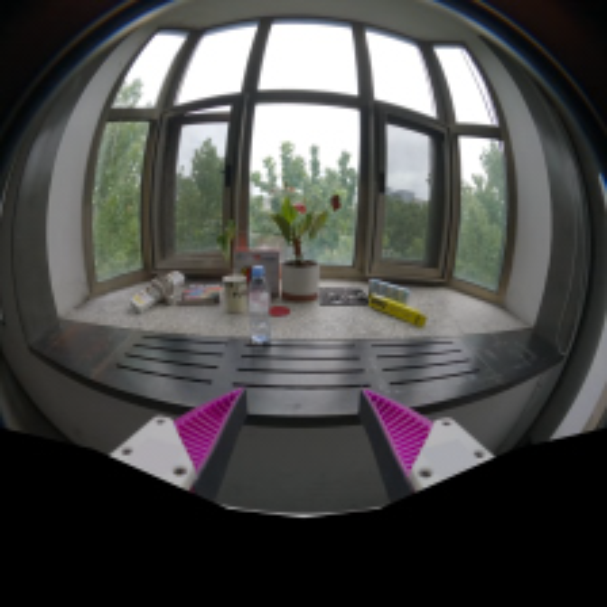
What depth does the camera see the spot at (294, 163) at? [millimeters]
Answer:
Looks like 1176 millimeters.
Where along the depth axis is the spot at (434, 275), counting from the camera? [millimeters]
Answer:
1344 millimeters from the camera.
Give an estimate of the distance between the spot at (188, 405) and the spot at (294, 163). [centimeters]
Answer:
Around 126.7 centimeters.
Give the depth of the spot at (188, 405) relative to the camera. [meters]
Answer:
Roughly 0.414 meters.
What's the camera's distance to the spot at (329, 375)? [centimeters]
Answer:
Roughly 54.9 centimeters.
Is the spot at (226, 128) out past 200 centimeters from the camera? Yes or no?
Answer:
no
